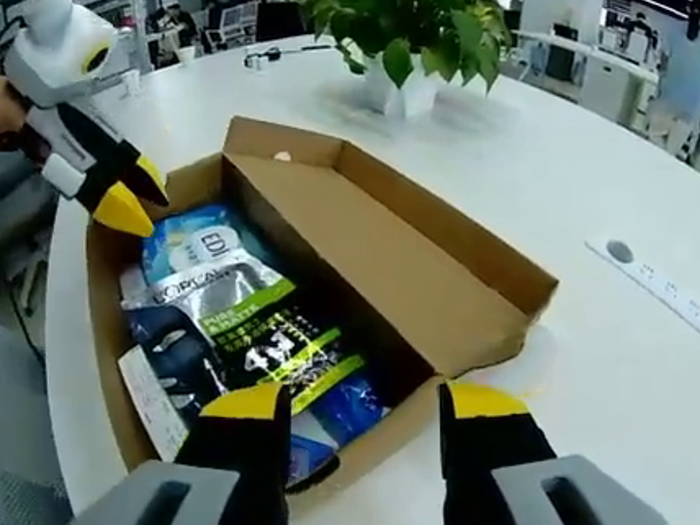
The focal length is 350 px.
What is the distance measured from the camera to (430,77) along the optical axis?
1.793 ft

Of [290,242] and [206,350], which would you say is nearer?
[206,350]

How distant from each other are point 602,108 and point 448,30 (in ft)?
8.859

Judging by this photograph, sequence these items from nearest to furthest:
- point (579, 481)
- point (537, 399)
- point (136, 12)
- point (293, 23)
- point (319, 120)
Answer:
point (579, 481) < point (537, 399) < point (319, 120) < point (136, 12) < point (293, 23)

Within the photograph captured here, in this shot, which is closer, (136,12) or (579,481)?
(579,481)

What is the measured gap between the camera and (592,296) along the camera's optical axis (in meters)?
0.285

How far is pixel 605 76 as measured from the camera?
1908 mm

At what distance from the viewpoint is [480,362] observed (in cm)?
15.6

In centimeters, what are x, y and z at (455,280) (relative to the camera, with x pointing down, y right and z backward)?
(1.5, 8.5, -26.9)

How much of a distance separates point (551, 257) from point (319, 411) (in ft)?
0.948

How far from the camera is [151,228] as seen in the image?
22.4cm

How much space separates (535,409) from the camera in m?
0.216

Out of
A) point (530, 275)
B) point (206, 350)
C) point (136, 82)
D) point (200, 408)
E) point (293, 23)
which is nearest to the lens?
point (200, 408)

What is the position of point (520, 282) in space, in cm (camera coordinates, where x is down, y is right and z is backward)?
(1.8, 14.2, -26.3)

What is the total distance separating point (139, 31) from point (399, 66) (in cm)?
189.2

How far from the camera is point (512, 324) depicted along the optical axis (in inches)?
9.15

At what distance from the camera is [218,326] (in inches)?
8.26

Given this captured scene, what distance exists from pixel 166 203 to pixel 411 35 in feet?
1.426

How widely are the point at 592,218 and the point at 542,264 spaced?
0.476ft

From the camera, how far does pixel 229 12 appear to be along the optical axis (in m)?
3.810

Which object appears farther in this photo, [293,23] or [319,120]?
[293,23]

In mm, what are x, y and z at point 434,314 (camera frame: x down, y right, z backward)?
(32, 51, -205)

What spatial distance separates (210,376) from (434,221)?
0.786ft
